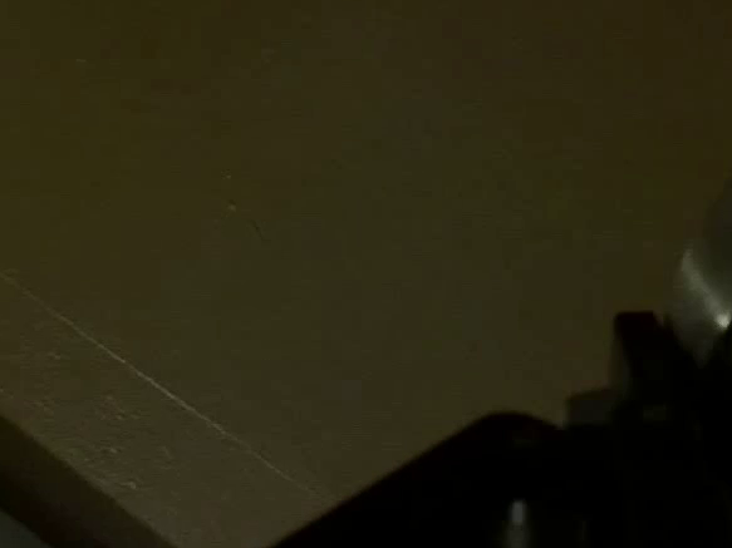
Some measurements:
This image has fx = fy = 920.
* **Euclidean the surface at (713,169)–the surface at (404,235):** 16.7 centimetres
* **measured depth of the surface at (24,235):** 55.8 centimetres
* **the surface at (342,200) observed depth:** 51.2 centimetres
* **the surface at (205,6) range from camera:** 55.7 centimetres
* **range to the surface at (404,235):** 49.8 centimetres
